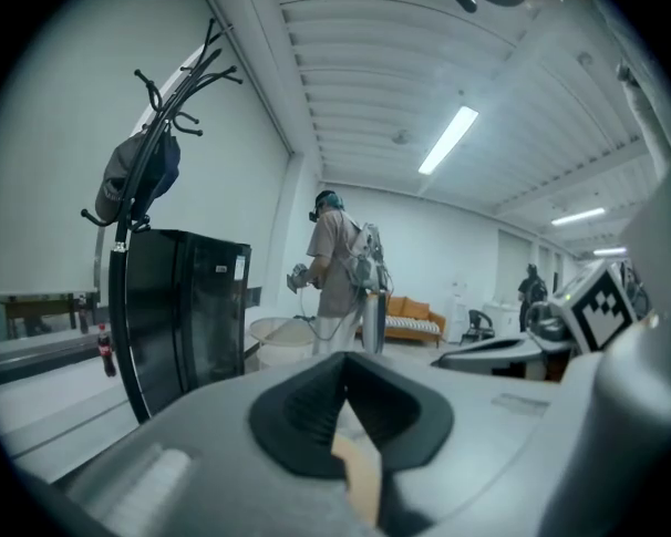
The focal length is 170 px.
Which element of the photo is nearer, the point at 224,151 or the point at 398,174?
the point at 224,151

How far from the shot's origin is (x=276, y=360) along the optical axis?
1.28 metres

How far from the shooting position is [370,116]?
5.489 ft

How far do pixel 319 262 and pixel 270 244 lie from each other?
1.42m

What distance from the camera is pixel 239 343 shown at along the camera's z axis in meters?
0.75

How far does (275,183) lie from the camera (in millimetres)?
1993

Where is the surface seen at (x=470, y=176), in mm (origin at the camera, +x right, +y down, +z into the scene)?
(2323, -1611, 2216)

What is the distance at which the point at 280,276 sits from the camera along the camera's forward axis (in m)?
2.14

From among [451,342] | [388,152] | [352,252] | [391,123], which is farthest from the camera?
[451,342]

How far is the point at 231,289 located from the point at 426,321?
113.93 inches

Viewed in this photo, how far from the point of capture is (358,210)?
3.12m

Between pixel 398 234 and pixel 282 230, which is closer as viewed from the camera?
pixel 282 230

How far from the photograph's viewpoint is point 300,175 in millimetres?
2241

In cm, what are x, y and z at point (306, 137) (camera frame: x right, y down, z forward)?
(-41.8, -183.5, 199.2)

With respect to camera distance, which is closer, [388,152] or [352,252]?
[352,252]

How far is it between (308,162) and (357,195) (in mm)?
1155

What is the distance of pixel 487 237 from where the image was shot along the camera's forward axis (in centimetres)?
294.9

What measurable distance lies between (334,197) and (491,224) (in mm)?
4040

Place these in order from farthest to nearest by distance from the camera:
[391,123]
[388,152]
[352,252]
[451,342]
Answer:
[451,342]
[388,152]
[391,123]
[352,252]

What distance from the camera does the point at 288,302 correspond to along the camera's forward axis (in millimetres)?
2494

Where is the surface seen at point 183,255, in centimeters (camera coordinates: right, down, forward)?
(-47.2, -4.2, 41.7)

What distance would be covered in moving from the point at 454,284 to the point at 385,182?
95.41 inches

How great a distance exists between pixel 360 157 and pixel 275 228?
1.89m
